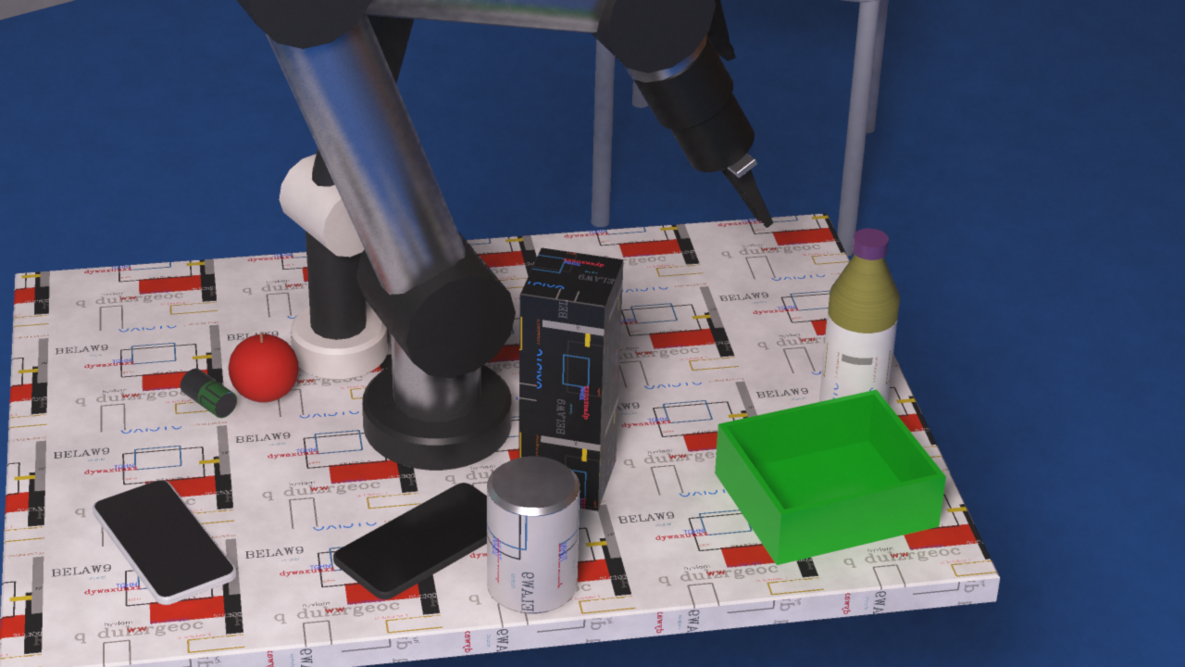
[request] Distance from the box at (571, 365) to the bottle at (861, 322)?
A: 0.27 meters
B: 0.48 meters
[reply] A
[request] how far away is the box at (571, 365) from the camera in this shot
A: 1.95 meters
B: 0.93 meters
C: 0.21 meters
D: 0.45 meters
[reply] A
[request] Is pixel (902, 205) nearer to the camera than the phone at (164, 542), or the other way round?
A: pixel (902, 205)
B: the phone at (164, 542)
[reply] B
